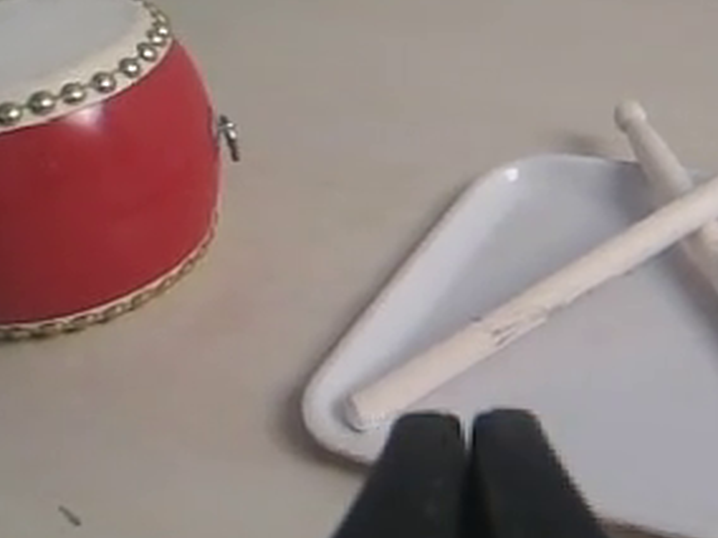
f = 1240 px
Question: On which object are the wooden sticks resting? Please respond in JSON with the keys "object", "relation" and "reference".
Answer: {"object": "wooden sticks", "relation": "on", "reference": "white tray"}

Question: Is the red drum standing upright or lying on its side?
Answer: The red drum is standing upright.

Question: Check which of pixel [309, 104] and pixel [322, 498] is farther from the camera.
Answer: Pixel [309, 104].

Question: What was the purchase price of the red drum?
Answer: The purchase price of the drum cannot be determined from the photo.

